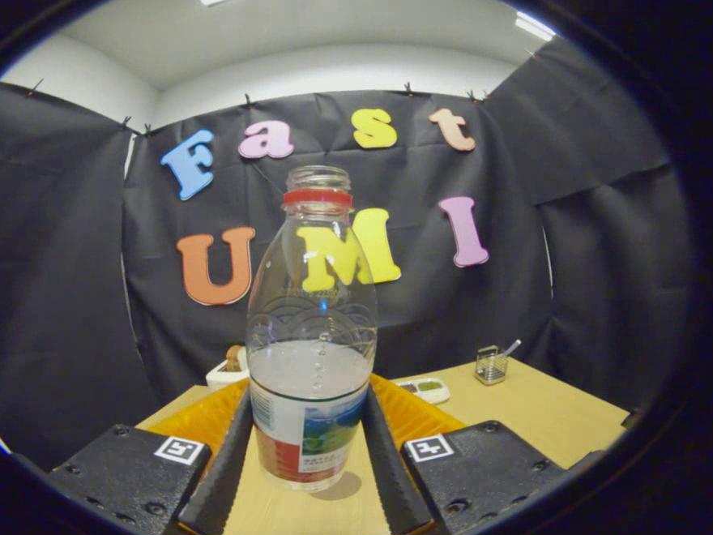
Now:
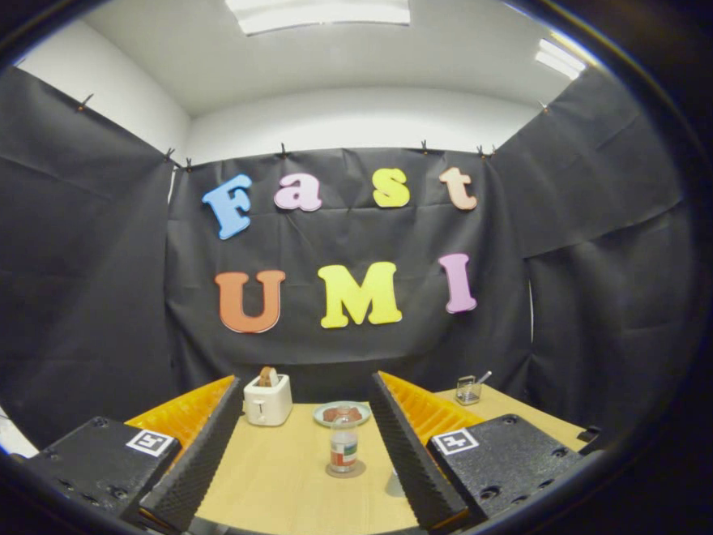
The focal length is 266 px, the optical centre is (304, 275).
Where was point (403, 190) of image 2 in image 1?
[388, 129]
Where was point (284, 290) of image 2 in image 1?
[255, 249]
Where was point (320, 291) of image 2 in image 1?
[298, 247]
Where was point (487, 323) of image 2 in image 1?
[501, 281]
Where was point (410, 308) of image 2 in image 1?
[410, 262]
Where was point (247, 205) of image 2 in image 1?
[209, 160]
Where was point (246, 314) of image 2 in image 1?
[214, 283]
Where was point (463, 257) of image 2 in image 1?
[467, 200]
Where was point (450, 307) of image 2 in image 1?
[458, 260]
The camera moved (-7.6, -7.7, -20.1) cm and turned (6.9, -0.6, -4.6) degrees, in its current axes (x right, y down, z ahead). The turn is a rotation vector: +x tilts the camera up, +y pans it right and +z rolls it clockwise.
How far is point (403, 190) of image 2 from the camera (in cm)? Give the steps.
Same point in image 1: (388, 129)
Lens distortion: too large to triangulate
Depth ≈ 125.5 cm
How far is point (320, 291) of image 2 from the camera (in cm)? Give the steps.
Same point in image 1: (298, 247)
Lens distortion: small
With the camera's turn undone = (298, 247) rotated by (-6.9, 0.6, 4.6) degrees = (302, 279)
Shift in x = 302 − 320 = -18 px
Pixels from centre = 302 − 304 = -2 px
Depth = (focal length × move right − pixels from centre × move ahead) / shift = (266 × (-7.6) − (-2) × (-20.1)) / (-18) = (-2021.6 − 40.2) / (-18) = -2061.8 / (-18) = 114.5 cm
